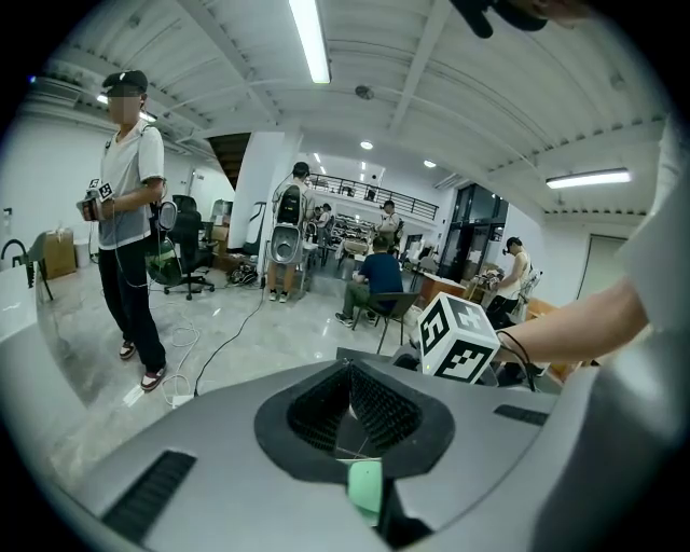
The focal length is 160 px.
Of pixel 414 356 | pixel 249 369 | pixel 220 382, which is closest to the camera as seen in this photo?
pixel 414 356

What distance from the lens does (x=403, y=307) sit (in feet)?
5.030

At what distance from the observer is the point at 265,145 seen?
2.318 m

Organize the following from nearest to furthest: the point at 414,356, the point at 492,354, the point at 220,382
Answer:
the point at 492,354 → the point at 414,356 → the point at 220,382

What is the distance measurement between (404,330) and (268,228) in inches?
97.40

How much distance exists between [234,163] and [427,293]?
197.43 inches

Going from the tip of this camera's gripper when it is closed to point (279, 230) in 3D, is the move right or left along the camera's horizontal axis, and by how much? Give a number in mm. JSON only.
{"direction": "left", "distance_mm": 786}

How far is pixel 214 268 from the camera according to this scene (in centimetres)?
247.0

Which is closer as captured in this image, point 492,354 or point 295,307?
point 492,354

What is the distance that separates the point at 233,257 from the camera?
2448 mm

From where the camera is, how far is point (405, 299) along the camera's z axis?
4.806 feet

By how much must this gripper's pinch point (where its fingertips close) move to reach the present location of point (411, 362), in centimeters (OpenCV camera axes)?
(9.4, 8.0, 12.9)

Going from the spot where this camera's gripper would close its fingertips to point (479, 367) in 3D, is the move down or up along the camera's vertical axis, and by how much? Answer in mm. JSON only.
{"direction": "down", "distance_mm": 41}

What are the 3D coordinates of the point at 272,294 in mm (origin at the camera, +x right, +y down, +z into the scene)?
(-1032, 194, 2087)

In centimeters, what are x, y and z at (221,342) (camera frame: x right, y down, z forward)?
(-104.7, 51.0, 110.1)

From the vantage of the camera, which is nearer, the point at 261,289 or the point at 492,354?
the point at 492,354

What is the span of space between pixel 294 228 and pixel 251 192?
184.3 cm

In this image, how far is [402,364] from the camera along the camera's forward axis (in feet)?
0.824

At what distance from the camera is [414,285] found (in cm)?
321.6

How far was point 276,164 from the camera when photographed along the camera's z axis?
2087 millimetres

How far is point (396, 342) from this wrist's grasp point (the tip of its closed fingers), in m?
1.892

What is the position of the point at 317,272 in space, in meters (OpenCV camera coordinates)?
(-0.555, -0.151, 2.892)

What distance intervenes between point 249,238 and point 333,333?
252.4 centimetres

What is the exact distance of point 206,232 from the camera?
2364 millimetres

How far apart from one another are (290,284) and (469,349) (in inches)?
84.63

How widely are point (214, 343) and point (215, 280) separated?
146.8 cm
